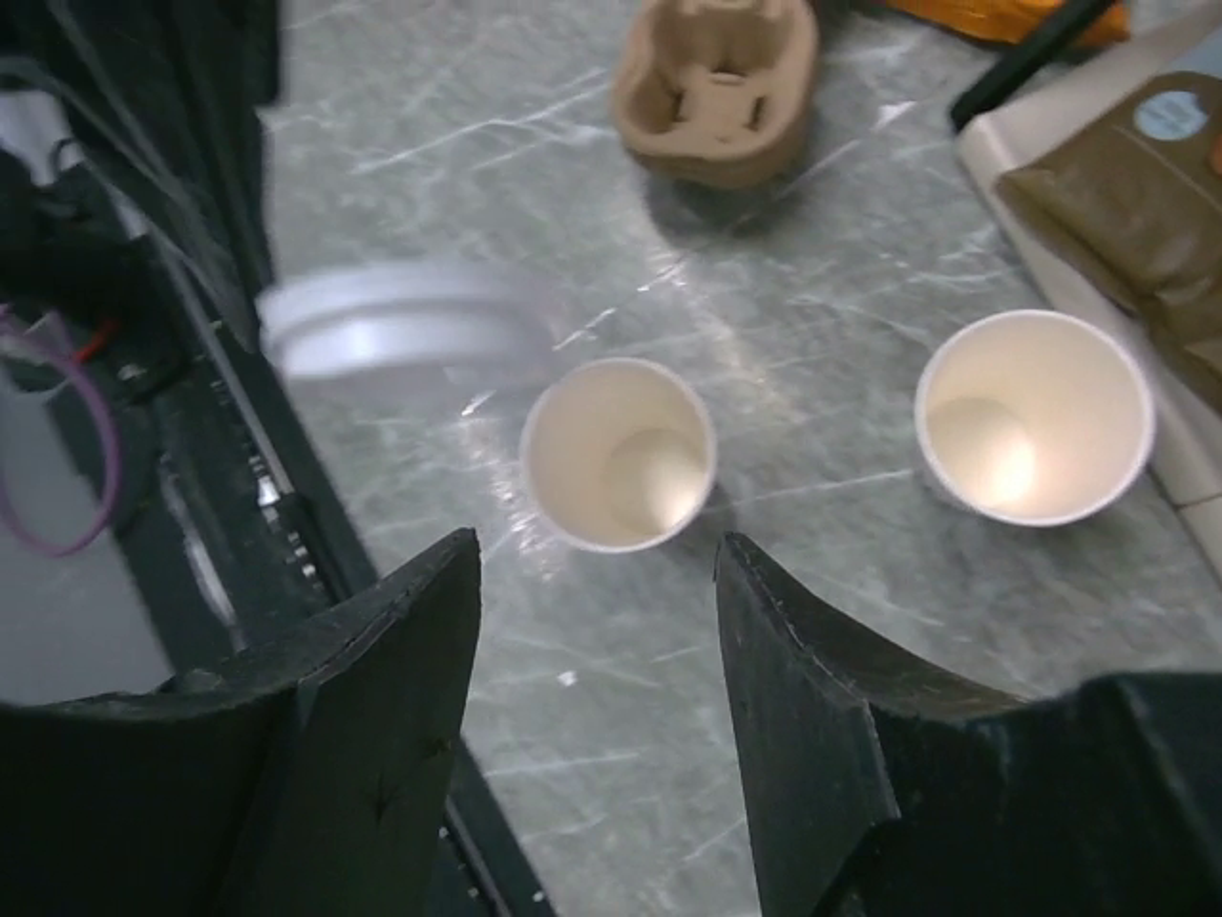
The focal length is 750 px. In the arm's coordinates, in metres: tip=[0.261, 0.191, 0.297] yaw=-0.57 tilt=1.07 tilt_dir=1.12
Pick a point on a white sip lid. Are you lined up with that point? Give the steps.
White sip lid: at (396, 333)
Going straight down, the gripper lands at: (730, 576)
Error right in the picture ≈ -0.056 m
Error up in the picture ≈ 0.054 m
Picture right, in the arm's axes = (cos(yaw), sin(yaw)) = (cos(-0.57), sin(-0.57)) = (0.842, -0.540)
Picture up, in the arm's axes = (-sin(yaw), cos(yaw)) = (0.540, 0.842)
Move = error right × picture right + error up × picture up = -0.056 × (0.842, -0.540) + 0.054 × (0.540, 0.842) = (-0.018, 0.076) m
New position = tip + move = (0.261, 0.191) + (-0.018, 0.076) = (0.243, 0.267) m
Distance to move = √((-0.018)² + 0.076²) = 0.078 m
Lined up (within 0.02 m)? 0.078 ≥ 0.02, so no
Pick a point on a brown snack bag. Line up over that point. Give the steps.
Brown snack bag: at (1127, 199)
Going straight down, the gripper lands at: (730, 576)
Error right in the picture ≈ 0.197 m
Error up in the picture ≈ 0.175 m
Picture right, in the arm's axes = (cos(yaw), sin(yaw)) = (cos(-0.57), sin(-0.57)) = (0.842, -0.540)
Picture up, in the arm's axes = (-sin(yaw), cos(yaw)) = (0.540, 0.842)
Move = error right × picture right + error up × picture up = 0.197 × (0.842, -0.540) + 0.175 × (0.540, 0.842) = (0.260, 0.041) m
New position = tip + move = (0.261, 0.191) + (0.260, 0.041) = (0.521, 0.232) m
Distance to move = √(0.260² + 0.041²) = 0.263 m
Lined up before the move (within 0.02 m)? 0.263 ≥ 0.02, so no
